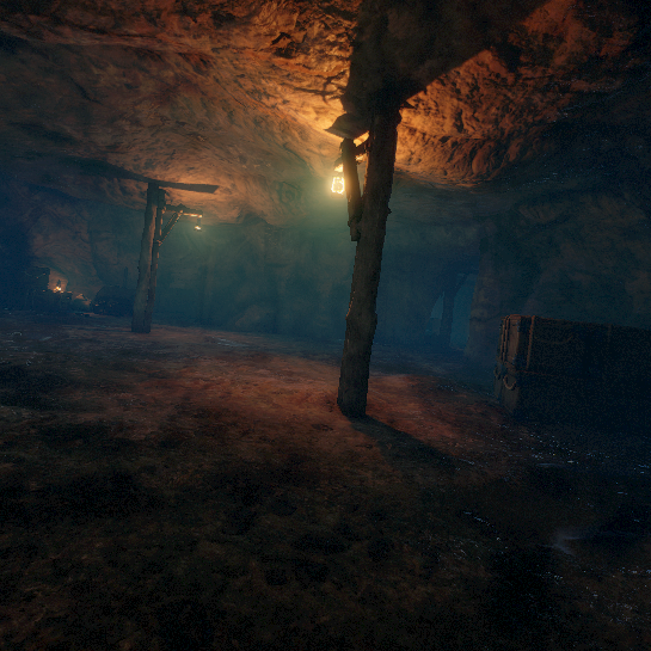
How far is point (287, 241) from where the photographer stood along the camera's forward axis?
1689 centimetres

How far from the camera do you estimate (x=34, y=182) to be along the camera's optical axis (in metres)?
13.2

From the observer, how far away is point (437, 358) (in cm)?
1464

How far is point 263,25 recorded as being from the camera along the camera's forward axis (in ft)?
14.0

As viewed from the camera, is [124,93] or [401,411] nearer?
[401,411]

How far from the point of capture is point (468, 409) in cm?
690

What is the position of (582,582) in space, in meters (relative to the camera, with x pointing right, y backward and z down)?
(1.57, -2.51, 1.56)

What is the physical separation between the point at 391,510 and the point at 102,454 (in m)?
2.44

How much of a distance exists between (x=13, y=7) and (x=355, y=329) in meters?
5.66

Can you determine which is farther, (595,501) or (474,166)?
(474,166)

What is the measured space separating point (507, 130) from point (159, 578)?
7.17 meters

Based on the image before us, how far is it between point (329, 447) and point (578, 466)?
9.26 feet

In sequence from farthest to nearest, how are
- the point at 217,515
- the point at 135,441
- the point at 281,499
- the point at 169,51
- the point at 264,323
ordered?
1. the point at 264,323
2. the point at 169,51
3. the point at 135,441
4. the point at 281,499
5. the point at 217,515

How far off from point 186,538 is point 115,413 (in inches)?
95.6

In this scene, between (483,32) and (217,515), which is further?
(483,32)

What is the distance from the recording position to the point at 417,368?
433 inches

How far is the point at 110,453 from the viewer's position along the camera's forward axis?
3.27 meters

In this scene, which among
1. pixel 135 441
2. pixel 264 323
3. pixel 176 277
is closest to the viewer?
pixel 135 441

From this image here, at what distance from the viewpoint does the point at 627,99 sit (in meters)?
5.78

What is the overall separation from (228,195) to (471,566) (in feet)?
43.0

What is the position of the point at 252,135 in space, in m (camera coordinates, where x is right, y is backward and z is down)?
(-1.70, -8.56, -4.42)

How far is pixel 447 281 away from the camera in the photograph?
66.4 feet

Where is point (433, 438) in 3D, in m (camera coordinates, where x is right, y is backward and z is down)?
(1.33, -4.91, 1.40)
